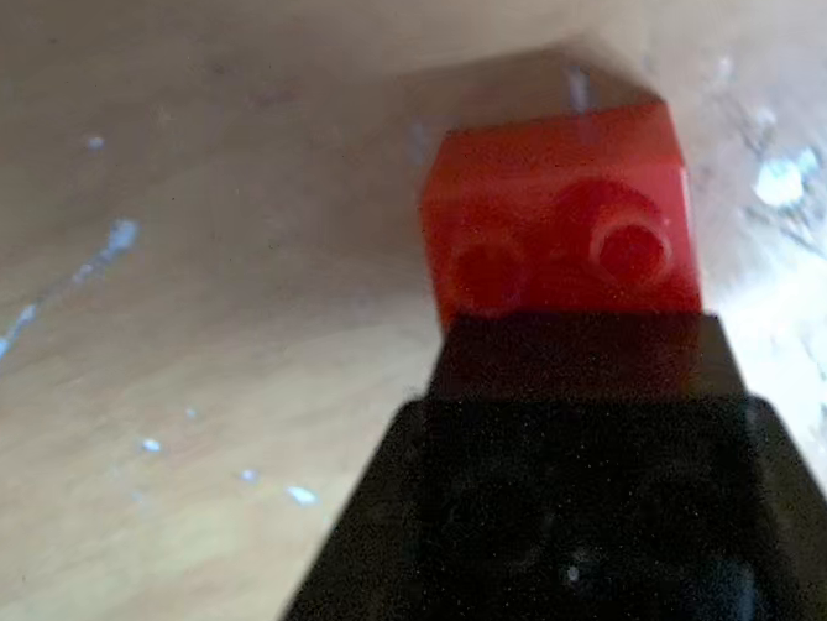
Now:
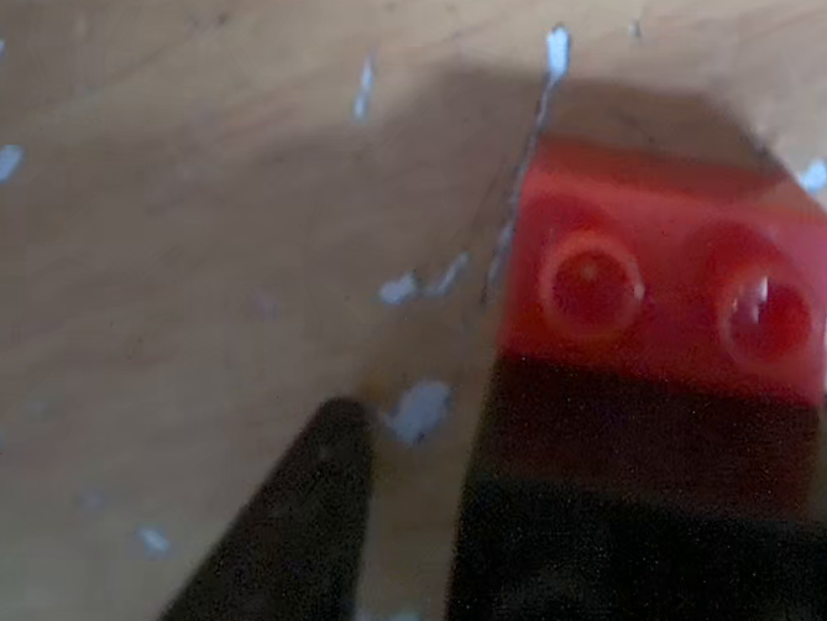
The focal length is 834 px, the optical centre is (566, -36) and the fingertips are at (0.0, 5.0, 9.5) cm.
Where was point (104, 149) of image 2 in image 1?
[205, 212]
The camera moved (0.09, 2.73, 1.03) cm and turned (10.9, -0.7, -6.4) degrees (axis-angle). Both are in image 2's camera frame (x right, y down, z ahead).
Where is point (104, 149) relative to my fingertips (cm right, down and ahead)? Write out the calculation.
Match in image 1: (205, 212)
Lens distortion: small
Corrected for the turn = (205, 212) rotated by (-10.9, 0.7, 6.4) degrees = (154, 349)
Shift in y = 349 - 149 = 200 px
Pixels from centre = 349 - (-36) = 385 px
Depth = (focal length * move down - pixels from centre * move ahead) / shift = (834 * 2.73 - 385 * 1.03) / 200 = (2276.82 - 396.55) / 200 = 1880.27 / 200 = 9.4 cm
Right of the camera = (x - centre x) * depth / focal length = (104 - 566) * 9.4 / 834 = -5.2 cm
Down from the camera = (y - centre y) * depth / focal length = (149 - (-36)) * 9.4 / 834 = 2.1 cm
Offset = (right, down, depth) - fingertips = (-5.2, 2.1, 9.4) - (0.0, 5.0, 9.5) = (-5.2, -2.9, -0.1) cm
Is that point where the fingertips would close? no
